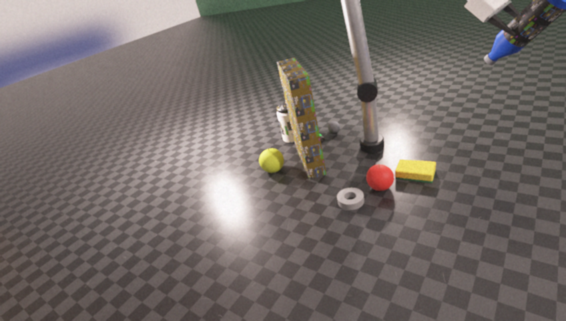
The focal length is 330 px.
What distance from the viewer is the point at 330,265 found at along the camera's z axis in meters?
0.71

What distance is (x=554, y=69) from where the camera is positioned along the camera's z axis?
124.7cm

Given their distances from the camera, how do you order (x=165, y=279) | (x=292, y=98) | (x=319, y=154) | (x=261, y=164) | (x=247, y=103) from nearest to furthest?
(x=165, y=279) < (x=292, y=98) < (x=319, y=154) < (x=261, y=164) < (x=247, y=103)

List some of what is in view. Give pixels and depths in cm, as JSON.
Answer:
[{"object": "sponge", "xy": [415, 170], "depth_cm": 86.8}, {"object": "bottle", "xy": [526, 27], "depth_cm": 75.8}, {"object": "box", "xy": [302, 116], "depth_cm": 88.3}]

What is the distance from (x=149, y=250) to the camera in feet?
2.86

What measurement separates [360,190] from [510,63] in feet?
3.35

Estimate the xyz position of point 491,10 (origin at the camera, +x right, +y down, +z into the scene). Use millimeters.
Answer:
(494, -355, 782)

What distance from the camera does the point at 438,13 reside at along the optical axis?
7.765 ft

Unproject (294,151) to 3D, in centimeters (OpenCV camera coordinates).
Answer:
(4.0, -3.1, 114.5)

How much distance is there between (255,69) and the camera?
2132mm

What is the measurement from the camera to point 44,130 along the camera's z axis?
201.2 cm

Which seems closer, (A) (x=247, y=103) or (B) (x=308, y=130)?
(B) (x=308, y=130)

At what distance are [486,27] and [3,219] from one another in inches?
95.63

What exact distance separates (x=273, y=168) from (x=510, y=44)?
0.69 metres

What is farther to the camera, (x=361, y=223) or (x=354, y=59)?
(x=354, y=59)

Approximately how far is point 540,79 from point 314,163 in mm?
932

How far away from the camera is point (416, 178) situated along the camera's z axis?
869 millimetres

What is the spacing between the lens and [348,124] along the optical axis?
4.024 ft
